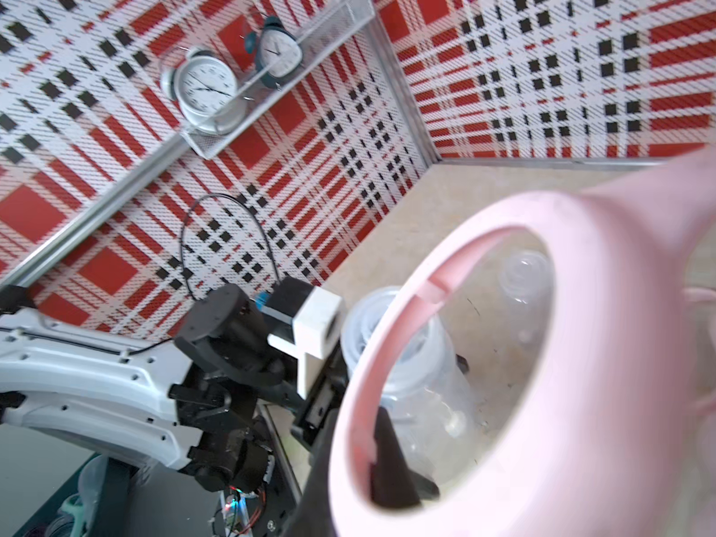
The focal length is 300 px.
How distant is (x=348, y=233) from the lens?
0.850 meters

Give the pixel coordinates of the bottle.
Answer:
(407, 372)

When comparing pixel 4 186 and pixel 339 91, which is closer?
pixel 4 186

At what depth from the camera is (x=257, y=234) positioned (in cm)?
71.8

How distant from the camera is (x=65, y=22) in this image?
478 millimetres

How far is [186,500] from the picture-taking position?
556 mm

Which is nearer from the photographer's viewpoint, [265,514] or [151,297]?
[265,514]

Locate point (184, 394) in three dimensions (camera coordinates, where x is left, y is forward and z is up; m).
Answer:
(0.170, 0.294, -0.114)

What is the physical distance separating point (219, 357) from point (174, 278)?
1.622ft

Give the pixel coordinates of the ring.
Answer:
(575, 372)

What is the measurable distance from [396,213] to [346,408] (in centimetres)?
75.0

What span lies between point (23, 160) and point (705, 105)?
3.508ft

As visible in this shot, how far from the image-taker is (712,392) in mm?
290

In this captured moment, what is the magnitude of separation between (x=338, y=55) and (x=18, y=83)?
58.2 centimetres

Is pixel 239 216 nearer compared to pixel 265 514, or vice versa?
pixel 265 514

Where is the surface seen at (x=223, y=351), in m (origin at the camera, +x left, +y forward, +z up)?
(0.112, 0.249, -0.064)

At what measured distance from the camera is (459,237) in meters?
0.089

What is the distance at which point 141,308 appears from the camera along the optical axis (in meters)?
0.632

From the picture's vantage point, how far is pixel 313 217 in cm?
78.4
